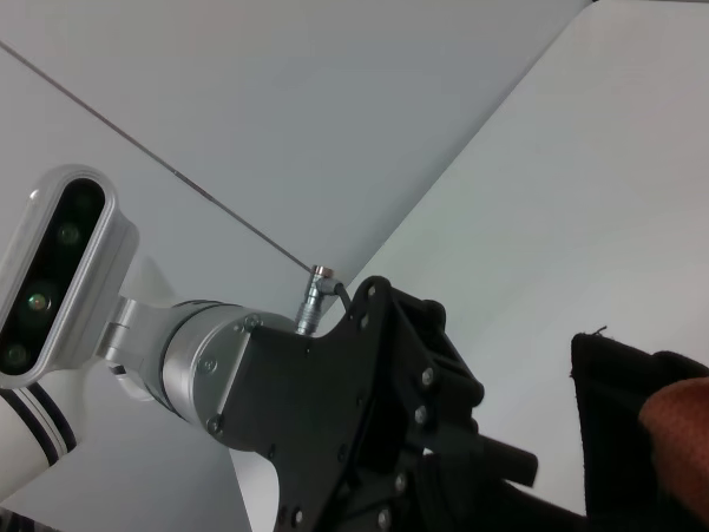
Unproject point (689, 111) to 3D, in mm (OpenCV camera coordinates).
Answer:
(250, -116, 539)

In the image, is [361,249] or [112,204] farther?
[361,249]

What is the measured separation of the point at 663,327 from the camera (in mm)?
446

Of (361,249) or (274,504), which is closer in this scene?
(274,504)

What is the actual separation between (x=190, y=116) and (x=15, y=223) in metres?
0.182

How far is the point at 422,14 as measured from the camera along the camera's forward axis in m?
0.703

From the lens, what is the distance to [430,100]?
738 mm

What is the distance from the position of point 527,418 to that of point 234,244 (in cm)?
36.2

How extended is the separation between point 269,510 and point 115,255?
407 mm

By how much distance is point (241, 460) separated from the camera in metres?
0.724

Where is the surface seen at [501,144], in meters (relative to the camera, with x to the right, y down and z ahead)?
(0.145, -0.119, 0.703)

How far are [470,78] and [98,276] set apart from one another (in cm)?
53.8

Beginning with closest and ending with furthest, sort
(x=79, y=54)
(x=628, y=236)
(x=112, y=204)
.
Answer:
(x=112, y=204) < (x=628, y=236) < (x=79, y=54)

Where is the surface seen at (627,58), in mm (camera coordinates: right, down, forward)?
(240, -183, 635)

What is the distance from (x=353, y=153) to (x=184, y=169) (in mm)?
170

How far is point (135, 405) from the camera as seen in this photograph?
754 mm

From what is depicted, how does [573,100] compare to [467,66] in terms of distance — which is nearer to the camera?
[573,100]

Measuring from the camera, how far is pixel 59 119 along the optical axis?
0.625 m

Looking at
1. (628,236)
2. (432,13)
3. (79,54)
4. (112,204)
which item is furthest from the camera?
(432,13)

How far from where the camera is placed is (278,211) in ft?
2.389

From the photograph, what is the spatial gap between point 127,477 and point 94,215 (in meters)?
0.570

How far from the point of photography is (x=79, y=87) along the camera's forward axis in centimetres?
62.1

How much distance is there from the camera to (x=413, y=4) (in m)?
0.695
